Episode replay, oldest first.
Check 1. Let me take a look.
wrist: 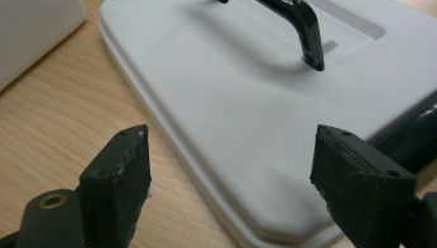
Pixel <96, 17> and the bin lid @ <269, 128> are 0.21 meters apart.
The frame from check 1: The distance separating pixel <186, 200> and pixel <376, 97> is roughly 0.11 meters.
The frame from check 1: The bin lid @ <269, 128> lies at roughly 0.13 meters from the camera.
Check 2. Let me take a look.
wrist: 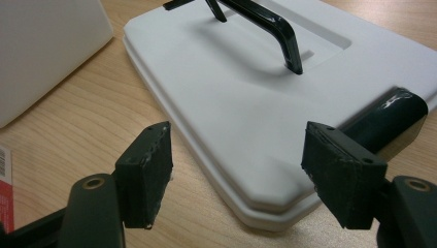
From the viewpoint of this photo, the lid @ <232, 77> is 0.16 meters away.
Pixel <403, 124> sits 0.13 meters from the camera.
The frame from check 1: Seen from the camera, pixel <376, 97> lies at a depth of 0.14 meters.
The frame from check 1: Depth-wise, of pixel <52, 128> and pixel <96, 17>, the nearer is pixel <52, 128>.
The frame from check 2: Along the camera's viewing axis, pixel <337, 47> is 0.18 meters out.
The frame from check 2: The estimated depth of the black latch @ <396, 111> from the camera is 0.13 meters.
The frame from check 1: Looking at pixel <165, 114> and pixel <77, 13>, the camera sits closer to pixel <165, 114>.
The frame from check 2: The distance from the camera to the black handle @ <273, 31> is 0.13 meters.
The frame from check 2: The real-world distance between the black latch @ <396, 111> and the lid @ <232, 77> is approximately 0.10 meters.
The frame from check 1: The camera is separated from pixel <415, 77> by 0.15 meters.
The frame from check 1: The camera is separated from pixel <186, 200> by 0.15 meters.
